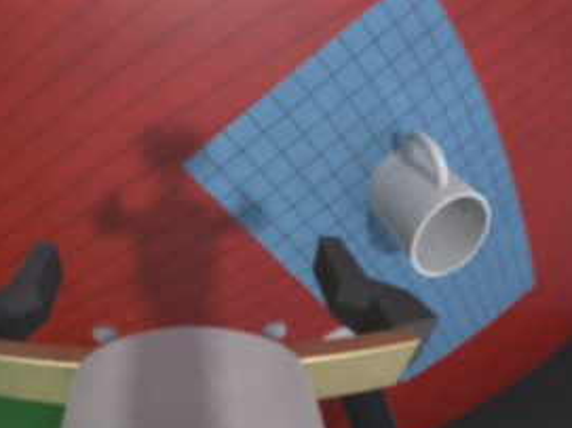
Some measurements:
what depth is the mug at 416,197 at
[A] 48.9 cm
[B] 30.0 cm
B
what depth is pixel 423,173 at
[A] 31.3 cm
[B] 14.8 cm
A
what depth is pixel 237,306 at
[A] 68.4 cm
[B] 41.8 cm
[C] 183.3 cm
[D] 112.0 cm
B
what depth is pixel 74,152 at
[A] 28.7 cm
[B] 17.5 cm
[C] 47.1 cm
A
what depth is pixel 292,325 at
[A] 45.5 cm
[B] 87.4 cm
A
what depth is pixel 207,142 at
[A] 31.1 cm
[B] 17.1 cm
A
